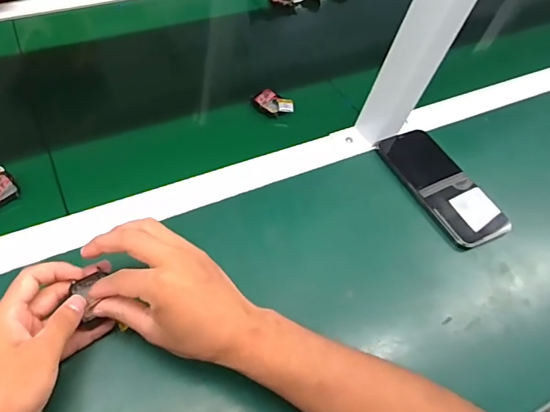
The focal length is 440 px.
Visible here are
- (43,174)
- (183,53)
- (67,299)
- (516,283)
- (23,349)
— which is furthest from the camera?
(183,53)

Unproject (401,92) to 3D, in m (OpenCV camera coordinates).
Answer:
(0.140, -0.131, 0.524)

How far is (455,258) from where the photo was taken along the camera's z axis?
0.51 meters

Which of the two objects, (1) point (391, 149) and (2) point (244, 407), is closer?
(2) point (244, 407)

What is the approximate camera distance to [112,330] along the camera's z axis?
395 millimetres

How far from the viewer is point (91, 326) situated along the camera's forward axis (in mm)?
379

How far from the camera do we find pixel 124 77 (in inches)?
32.54

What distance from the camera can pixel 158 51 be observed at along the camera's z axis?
0.85 metres

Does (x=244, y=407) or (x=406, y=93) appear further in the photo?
(x=406, y=93)

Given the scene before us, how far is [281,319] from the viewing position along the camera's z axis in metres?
0.37

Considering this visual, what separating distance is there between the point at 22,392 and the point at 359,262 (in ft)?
1.11

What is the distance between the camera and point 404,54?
0.49m

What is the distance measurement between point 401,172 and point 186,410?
35.4 cm

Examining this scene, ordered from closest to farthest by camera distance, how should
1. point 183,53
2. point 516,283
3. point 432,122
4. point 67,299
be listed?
1. point 67,299
2. point 516,283
3. point 183,53
4. point 432,122

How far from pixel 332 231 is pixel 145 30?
559 millimetres

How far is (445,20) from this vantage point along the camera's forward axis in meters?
0.44

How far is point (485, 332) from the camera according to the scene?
47.6 cm

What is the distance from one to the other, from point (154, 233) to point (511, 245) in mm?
410

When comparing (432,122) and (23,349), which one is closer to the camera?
(23,349)

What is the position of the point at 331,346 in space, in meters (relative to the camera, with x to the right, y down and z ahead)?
(0.040, 0.106, 0.374)

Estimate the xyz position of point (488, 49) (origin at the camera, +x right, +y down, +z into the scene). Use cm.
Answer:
(61.2, -46.5, 137.3)

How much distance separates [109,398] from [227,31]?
0.71 m

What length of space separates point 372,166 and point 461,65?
3.506ft
